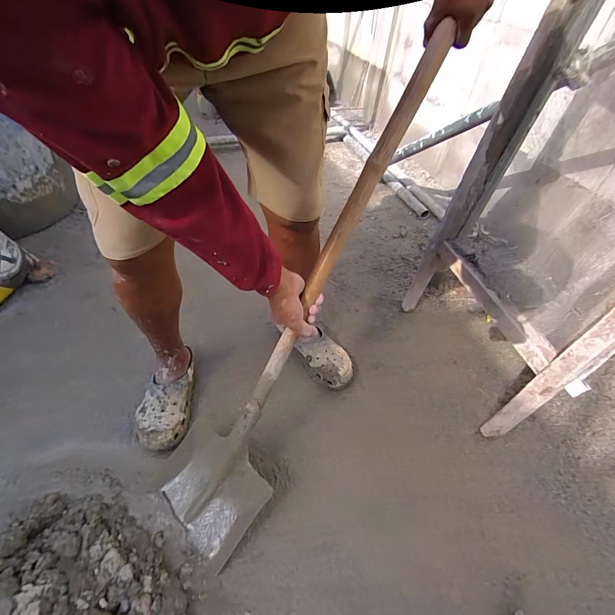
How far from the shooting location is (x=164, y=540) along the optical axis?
688mm

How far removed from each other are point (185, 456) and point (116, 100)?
0.74 meters

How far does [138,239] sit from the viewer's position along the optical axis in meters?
0.52

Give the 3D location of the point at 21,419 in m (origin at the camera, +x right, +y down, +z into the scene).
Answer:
(-0.727, 0.286, 0.863)

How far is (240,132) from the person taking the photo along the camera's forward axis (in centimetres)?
57.7

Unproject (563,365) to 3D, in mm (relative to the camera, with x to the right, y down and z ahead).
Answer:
(517, 118, 686)

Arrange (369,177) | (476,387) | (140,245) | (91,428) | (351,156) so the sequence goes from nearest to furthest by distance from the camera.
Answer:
(140,245)
(369,177)
(91,428)
(476,387)
(351,156)

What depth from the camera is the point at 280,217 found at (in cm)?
70.0

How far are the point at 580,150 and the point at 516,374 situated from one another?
0.86 m

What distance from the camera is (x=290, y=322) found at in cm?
61.0

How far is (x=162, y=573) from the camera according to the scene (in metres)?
0.64

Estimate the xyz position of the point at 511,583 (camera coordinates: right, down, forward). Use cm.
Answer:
(41.2, 55.8, 68.7)

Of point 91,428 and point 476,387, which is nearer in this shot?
point 91,428

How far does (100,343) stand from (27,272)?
0.40m

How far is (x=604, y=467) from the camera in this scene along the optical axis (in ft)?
2.82

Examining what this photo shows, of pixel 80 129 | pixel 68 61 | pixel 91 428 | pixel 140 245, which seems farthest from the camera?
pixel 91 428

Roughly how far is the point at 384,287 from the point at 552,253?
686 mm

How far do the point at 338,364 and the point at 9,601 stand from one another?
0.77 metres

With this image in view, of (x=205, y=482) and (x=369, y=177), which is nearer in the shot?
(x=369, y=177)

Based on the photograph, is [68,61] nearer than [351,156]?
Yes

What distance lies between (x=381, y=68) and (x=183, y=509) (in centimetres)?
260.7

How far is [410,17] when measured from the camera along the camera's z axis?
1901mm

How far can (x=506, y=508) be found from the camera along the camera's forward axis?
782 mm
